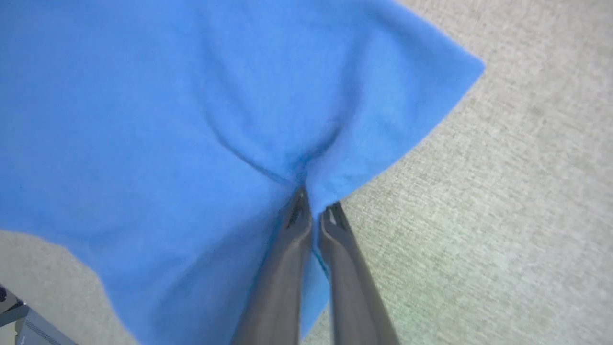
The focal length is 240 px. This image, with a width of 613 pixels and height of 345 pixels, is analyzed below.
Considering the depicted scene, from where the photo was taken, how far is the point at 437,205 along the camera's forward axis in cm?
9.1

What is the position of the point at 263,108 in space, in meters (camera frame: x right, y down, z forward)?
(-0.016, -0.024, 0.091)

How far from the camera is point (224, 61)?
9.1cm

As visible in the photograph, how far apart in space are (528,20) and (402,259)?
0.353ft

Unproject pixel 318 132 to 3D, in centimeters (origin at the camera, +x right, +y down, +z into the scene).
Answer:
(0.4, -1.5, 9.0)

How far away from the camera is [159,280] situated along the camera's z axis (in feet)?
0.324

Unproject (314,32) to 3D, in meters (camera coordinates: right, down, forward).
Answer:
(0.003, -0.053, 0.090)

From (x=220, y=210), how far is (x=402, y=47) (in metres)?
0.094

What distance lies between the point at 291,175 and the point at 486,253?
0.081 m

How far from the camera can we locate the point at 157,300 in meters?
0.100

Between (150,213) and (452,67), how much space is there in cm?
13.1

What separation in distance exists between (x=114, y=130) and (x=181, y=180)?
37 millimetres

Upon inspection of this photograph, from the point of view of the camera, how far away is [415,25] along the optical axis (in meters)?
0.085

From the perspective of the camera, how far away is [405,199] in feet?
0.302

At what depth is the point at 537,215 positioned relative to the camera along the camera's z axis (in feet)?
0.287

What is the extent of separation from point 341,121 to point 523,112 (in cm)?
7.1

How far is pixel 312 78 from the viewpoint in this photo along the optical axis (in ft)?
0.297

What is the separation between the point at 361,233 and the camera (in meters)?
0.094
